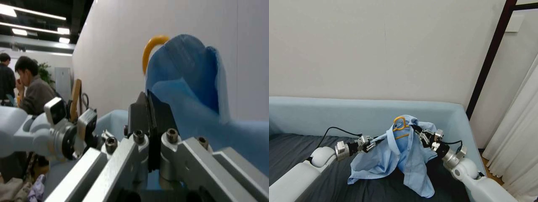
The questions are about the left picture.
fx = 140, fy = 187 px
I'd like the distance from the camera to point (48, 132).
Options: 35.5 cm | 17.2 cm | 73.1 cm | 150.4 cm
35.5 cm
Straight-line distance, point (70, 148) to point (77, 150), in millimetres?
23 mm
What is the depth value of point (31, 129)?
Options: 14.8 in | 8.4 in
14.8 in
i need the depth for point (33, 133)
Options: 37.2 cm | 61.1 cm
37.2 cm
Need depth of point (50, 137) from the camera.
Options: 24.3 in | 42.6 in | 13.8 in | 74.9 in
13.8 in
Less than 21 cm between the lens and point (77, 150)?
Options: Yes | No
No
